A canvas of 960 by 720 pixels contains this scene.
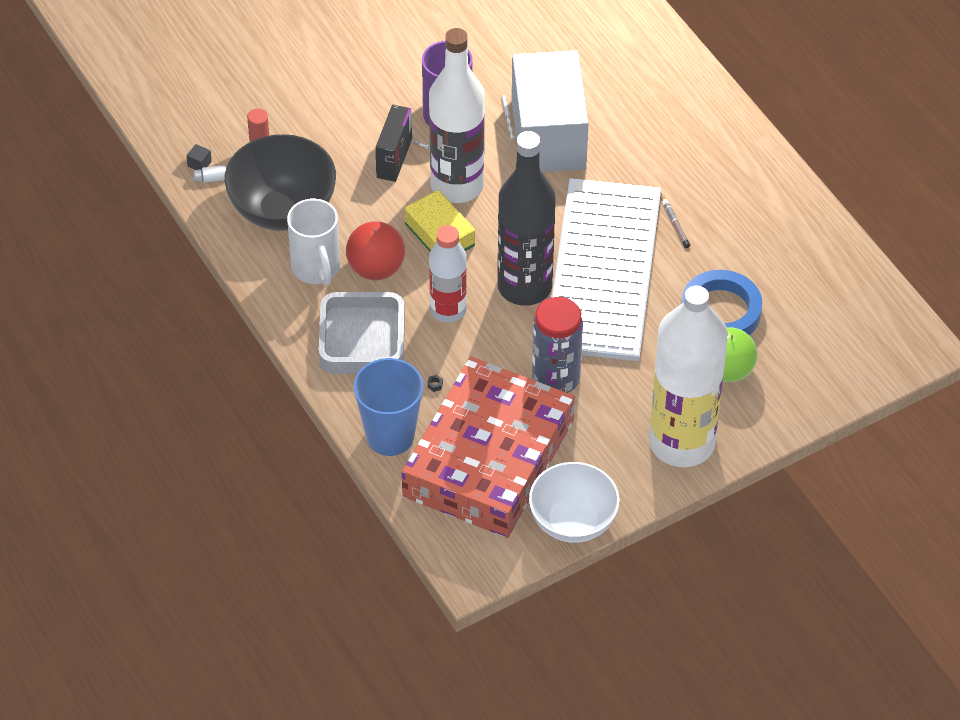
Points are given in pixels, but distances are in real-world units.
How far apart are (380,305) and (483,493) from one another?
0.38 metres

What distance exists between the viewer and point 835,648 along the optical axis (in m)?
4.64

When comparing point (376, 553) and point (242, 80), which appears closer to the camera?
point (242, 80)

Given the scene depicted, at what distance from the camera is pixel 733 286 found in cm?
402.9

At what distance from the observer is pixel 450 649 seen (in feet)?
15.20

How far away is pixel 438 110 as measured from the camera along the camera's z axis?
3.99 m

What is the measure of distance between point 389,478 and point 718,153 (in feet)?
2.39

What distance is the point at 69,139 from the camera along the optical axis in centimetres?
527.0

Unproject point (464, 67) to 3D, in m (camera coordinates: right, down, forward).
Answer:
(-0.021, -0.394, 3.950)

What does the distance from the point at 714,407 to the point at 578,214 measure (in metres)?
0.45

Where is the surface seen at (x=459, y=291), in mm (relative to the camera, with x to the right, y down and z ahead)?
(-28, -92, 3962)

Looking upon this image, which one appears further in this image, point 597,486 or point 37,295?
point 37,295

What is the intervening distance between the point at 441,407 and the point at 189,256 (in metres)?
1.36

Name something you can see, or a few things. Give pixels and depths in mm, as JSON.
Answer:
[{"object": "pencil", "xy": [675, 222], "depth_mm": 4104}, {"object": "jar", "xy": [557, 344], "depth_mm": 3838}]

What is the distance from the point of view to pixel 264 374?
495.6cm

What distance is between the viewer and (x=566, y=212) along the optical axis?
4.11 m

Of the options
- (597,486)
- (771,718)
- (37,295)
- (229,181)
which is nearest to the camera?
(597,486)

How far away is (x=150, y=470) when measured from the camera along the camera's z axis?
15.870 feet
